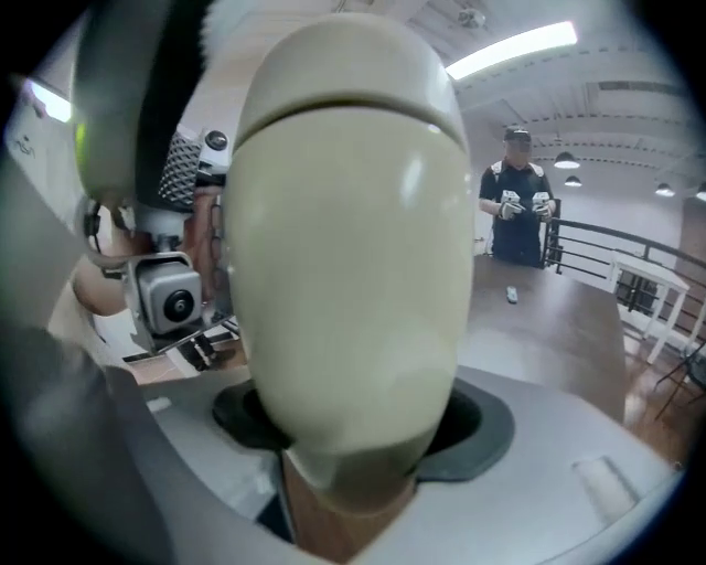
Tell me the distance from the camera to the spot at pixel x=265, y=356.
Around 6.3 centimeters.
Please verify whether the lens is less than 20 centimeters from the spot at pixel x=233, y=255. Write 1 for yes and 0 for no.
1
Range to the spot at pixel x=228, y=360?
Somewhere near 127.5 centimeters.
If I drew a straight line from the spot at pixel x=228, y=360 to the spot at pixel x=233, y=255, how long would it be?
Roughly 185.8 centimeters in a straight line.
